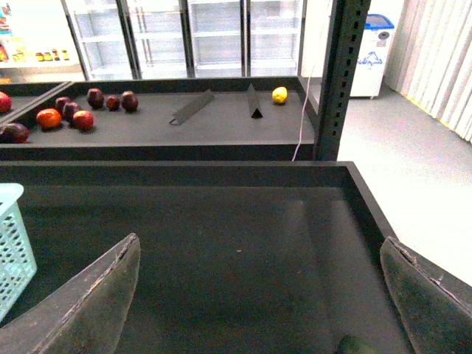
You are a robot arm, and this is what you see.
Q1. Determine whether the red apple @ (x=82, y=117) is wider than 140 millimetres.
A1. Nope.

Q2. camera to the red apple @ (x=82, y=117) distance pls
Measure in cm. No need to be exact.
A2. Close to 114 centimetres.

